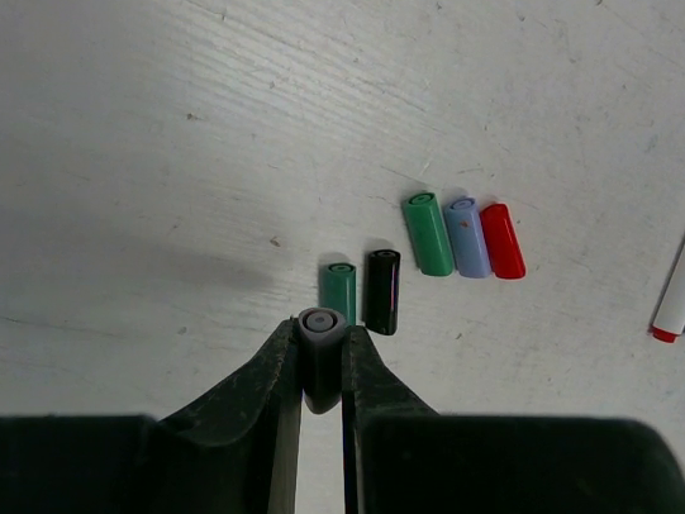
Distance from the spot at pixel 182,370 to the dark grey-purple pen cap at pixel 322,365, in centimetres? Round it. Approx. 7 centimetres.
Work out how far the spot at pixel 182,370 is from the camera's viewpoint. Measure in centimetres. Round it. Approx. 17 centimetres.
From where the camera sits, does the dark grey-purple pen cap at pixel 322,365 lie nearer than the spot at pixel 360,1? Yes.
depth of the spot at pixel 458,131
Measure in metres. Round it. Approx. 0.18 metres.
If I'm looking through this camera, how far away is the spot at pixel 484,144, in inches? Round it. Approx. 7 inches.
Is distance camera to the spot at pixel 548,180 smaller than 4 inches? No.
